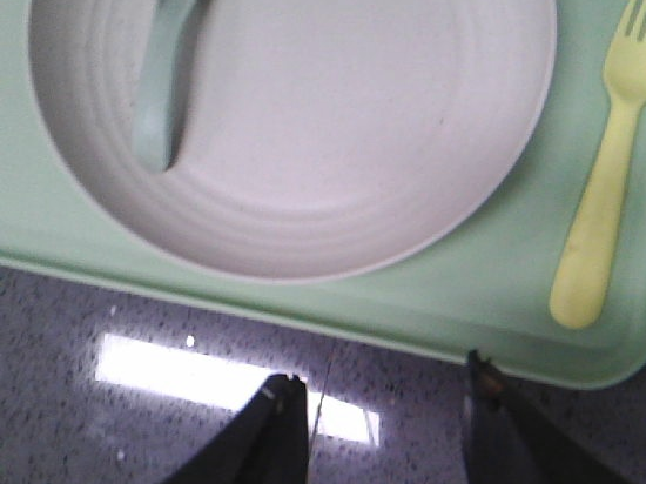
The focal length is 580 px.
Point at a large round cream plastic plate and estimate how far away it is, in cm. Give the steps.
Location: (358, 114)
Endpoints: (51, 133), (530, 133)
Size in the image = 530 - 51 = 479 px
Actual size ~ 20.3 cm
Distance from the camera = focal length * actual size / size in the image = 580 * 20.3 / 479 = 24.6 cm
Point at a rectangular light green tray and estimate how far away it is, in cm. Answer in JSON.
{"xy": [473, 291], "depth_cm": 26.2}
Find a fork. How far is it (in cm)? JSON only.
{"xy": [636, 59], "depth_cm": 26.4}
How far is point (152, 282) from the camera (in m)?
0.266
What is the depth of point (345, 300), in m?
0.263
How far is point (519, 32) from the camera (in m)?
0.257
